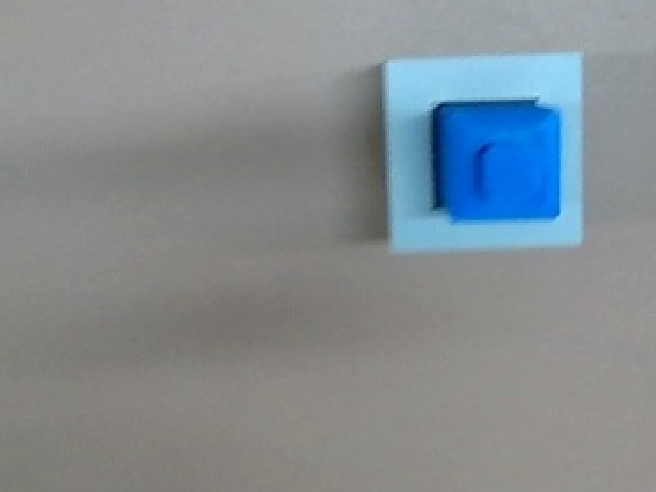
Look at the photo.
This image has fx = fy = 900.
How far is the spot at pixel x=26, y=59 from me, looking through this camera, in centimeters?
about 50.1 cm
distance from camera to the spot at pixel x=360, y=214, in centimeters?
about 50.8 cm
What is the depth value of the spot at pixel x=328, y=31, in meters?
about 0.490 m
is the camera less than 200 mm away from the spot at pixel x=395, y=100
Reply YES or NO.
NO
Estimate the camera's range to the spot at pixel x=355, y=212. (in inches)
about 20.0 in
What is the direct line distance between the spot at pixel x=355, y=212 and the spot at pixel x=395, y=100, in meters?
about 0.102 m
